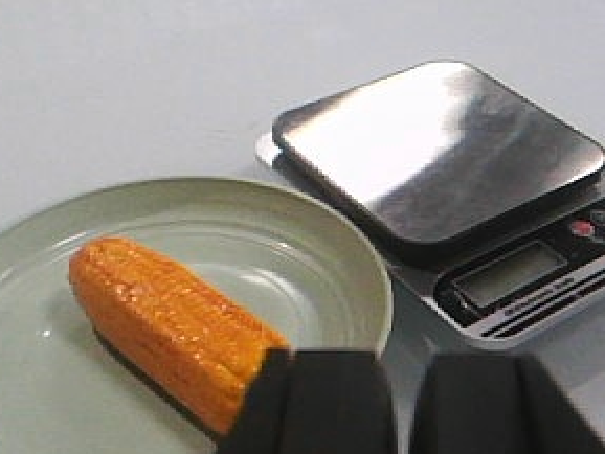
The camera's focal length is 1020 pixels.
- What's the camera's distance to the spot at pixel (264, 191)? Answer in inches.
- 20.4 in.
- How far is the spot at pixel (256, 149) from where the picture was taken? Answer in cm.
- I'd estimate 60.5 cm.
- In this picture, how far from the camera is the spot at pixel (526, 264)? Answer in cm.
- That's 46.9 cm.
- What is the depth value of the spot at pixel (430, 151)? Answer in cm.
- Estimated at 52.3 cm.
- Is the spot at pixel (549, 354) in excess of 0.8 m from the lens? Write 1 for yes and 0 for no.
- 0
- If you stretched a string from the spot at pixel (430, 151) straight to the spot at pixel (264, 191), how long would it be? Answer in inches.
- It comes to 3.4 in.
